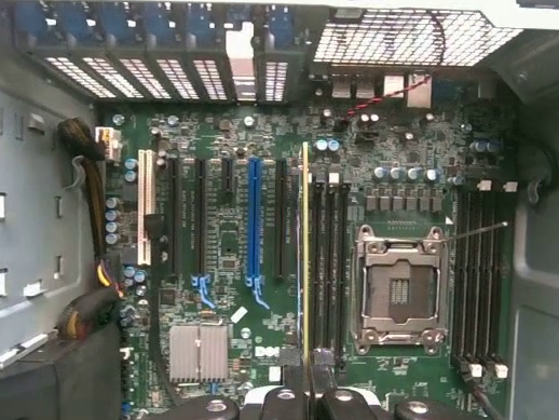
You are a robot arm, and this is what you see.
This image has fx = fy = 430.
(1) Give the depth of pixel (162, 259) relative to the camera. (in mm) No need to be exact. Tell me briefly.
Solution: About 333 mm.
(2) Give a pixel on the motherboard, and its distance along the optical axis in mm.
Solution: (225, 293), 333 mm
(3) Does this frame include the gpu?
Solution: No
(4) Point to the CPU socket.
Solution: (398, 287)
